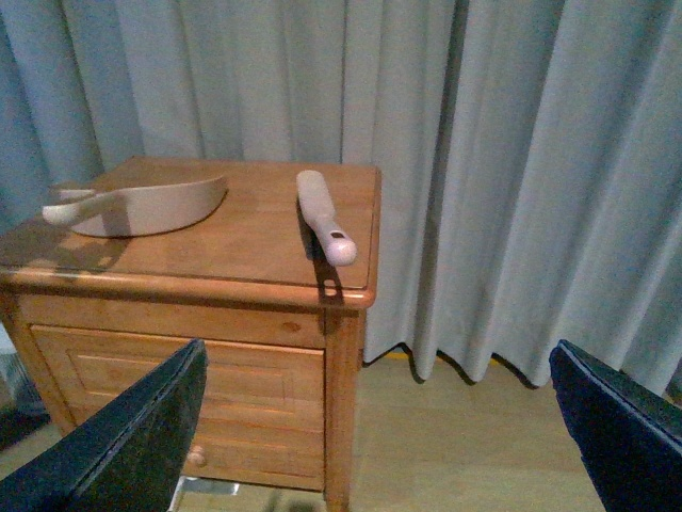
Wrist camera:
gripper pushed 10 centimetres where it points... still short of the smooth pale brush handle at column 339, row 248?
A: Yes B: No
A
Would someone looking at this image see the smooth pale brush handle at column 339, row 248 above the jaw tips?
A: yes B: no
A
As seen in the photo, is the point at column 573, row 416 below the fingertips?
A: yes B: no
A
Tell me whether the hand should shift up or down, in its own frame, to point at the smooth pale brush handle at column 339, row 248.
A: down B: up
A
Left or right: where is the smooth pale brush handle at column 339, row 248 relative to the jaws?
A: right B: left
B
